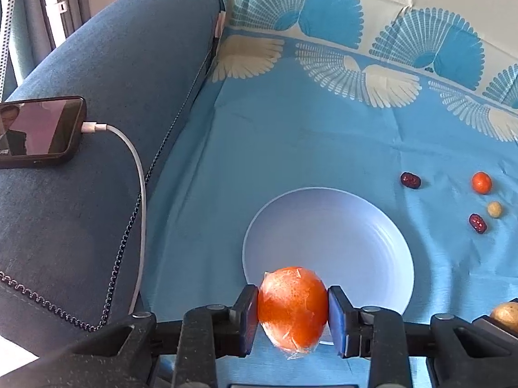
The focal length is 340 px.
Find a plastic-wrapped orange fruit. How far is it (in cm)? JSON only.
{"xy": [293, 306], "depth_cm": 13.3}
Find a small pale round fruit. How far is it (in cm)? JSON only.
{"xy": [511, 315], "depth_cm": 15.5}
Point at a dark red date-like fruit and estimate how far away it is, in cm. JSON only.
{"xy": [476, 221], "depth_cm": 44.6}
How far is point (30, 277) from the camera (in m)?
0.181
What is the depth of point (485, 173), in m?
0.499
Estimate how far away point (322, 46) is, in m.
0.621
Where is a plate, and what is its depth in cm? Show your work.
Pixel: (328, 231)
Edges: (248, 226), (413, 263)
Size in the image = √((413 − 248)² + (263 − 226)²) = 169 px
Physical size ≈ 19.5 cm
Distance from the camera = focal length × physical size / size in the image = 340 × 19.5 / 169 = 39.2 cm
